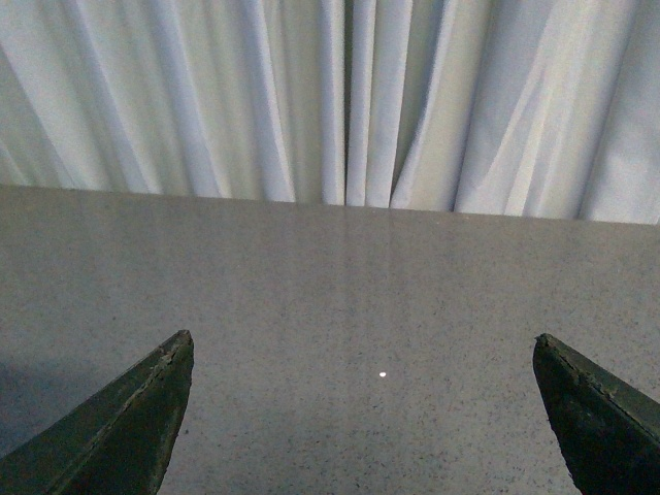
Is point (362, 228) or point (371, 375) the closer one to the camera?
point (371, 375)

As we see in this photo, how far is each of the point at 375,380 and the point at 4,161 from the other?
83.2 centimetres

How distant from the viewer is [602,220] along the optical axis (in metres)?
0.626

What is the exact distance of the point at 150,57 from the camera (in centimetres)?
63.6

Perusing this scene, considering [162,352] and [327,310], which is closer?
[162,352]

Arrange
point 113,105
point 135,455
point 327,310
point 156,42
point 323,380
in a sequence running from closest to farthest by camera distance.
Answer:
point 135,455
point 323,380
point 327,310
point 156,42
point 113,105

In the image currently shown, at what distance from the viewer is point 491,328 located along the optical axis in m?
0.445

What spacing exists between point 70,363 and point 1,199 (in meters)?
0.524

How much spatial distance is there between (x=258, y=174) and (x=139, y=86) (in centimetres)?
23.8

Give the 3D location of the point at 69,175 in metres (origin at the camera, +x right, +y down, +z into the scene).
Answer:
(-0.492, -0.145, 0.769)

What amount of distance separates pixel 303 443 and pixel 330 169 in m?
0.446

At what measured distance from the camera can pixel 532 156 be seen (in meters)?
0.578

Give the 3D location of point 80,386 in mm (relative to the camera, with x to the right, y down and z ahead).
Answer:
(-241, 129, 393)

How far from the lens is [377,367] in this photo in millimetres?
404

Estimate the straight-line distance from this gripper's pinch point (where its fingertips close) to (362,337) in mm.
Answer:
347

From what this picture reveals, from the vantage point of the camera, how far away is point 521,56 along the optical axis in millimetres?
491

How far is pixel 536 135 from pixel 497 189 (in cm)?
9.4

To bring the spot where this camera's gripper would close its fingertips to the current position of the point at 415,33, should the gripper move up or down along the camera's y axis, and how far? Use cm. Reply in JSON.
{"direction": "up", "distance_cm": 30.4}

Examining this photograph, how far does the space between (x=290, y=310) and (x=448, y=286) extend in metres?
0.198

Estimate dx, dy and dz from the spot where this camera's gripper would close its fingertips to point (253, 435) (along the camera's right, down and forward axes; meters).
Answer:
(-0.073, 0.132, 0.244)

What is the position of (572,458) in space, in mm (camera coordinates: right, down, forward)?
(51, 43, 85)

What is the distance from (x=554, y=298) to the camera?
0.484m

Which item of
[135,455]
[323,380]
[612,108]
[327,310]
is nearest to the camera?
[135,455]

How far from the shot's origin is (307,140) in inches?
26.30

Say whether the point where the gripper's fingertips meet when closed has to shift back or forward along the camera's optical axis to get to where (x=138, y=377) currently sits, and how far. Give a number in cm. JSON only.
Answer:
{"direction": "back", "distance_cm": 2.2}

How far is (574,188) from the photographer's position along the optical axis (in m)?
0.626

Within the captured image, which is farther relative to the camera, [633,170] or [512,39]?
[633,170]
